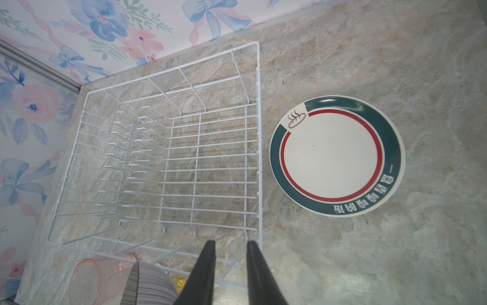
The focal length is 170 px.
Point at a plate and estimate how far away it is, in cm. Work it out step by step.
Position in the image: (337, 149)
Edges: (337, 95), (337, 216)
Size in pixels = 216 - 95 = 121 px
True size: about 18.0 cm
Depth = focal length * true size / size in pixels = 170 * 18.0 / 121 = 25.3 cm
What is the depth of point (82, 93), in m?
0.681
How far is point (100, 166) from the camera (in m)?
0.527
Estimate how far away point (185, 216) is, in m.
0.374
